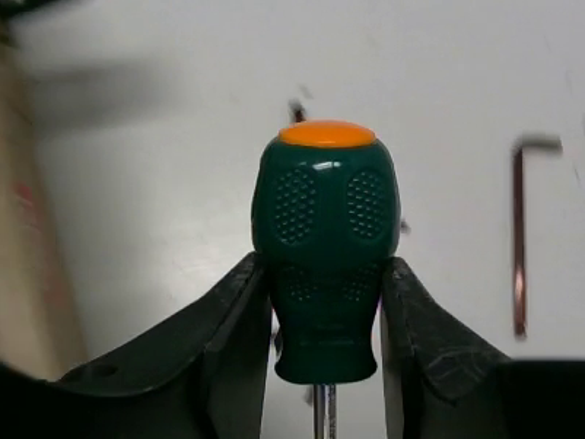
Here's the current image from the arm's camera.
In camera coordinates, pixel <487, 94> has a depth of 46.2cm.
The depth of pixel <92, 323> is 40.9cm.
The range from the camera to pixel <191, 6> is 47.1cm.
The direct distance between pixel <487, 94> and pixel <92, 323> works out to 35.1cm.
